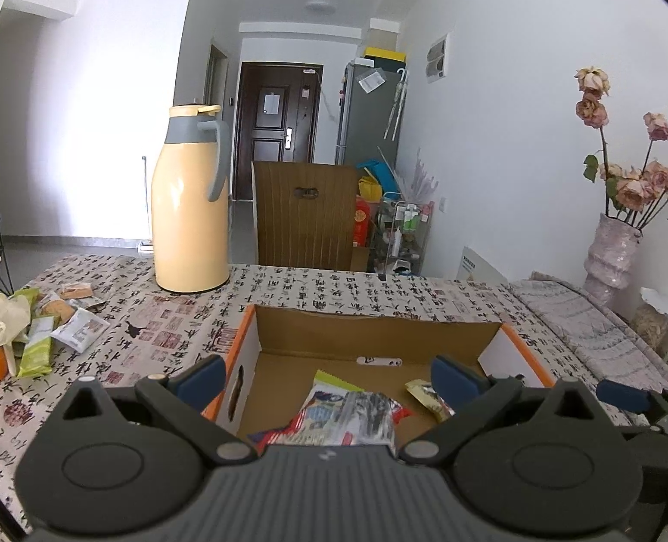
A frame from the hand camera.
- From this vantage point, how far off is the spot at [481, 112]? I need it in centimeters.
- 137.8 cm
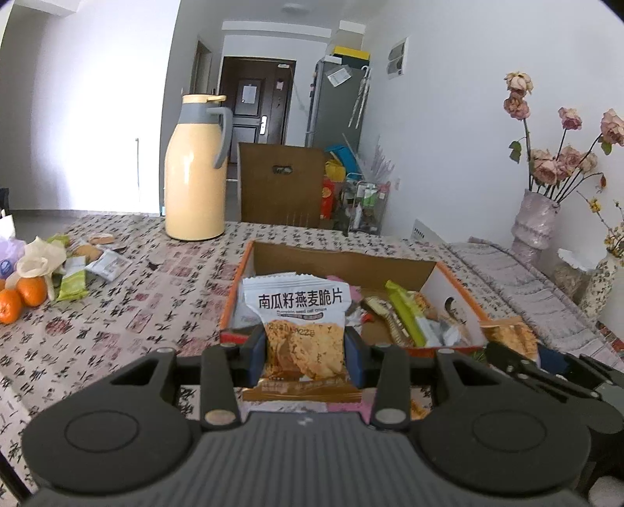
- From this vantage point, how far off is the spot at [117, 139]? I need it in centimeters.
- 223.0 cm
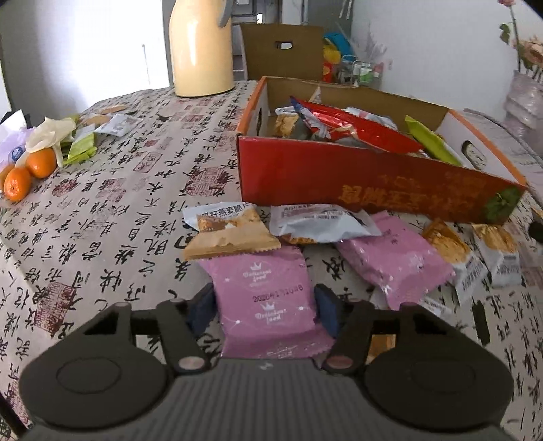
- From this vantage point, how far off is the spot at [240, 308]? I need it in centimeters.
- 13.0 cm
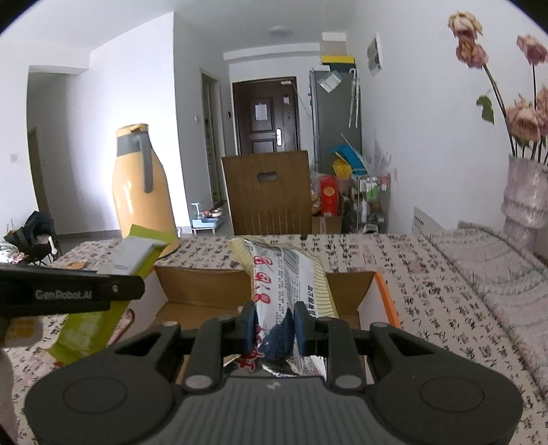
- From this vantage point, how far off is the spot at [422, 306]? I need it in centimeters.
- 33.1 cm
